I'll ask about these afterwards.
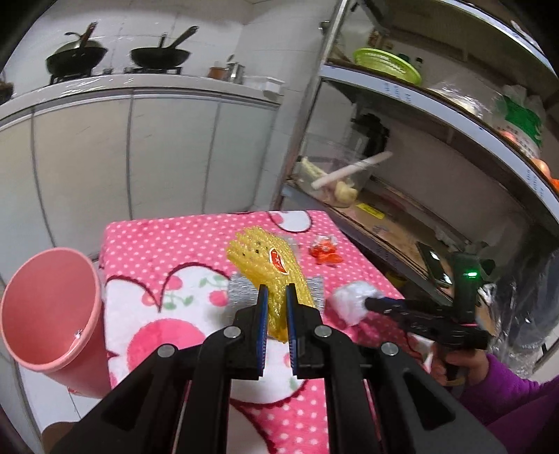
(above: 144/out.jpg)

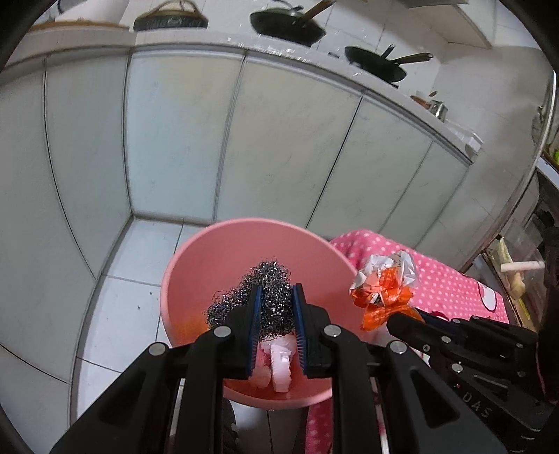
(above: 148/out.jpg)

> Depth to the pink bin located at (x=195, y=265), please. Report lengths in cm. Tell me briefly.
The camera is 23.3 cm from the pink bin located at (x=195, y=265).
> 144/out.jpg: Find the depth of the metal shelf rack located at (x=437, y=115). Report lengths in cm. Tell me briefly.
Approximately 32.2 cm.
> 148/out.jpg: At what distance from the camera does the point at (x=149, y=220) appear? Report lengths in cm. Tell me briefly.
Somewhere near 82.6 cm.
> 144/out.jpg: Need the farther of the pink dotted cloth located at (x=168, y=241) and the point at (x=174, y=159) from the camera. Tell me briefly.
The point at (x=174, y=159), by depth.
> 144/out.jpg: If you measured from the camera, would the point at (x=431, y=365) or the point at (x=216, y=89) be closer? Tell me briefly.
The point at (x=431, y=365) is the nearer one.
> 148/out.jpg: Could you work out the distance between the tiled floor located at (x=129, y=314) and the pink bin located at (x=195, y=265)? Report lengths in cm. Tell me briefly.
53.2 cm or so.
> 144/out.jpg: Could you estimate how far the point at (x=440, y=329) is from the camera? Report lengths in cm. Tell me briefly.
The camera is 16.1 cm from the point at (x=440, y=329).
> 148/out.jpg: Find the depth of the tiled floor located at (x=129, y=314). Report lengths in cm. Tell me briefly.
53.8 cm from the camera.
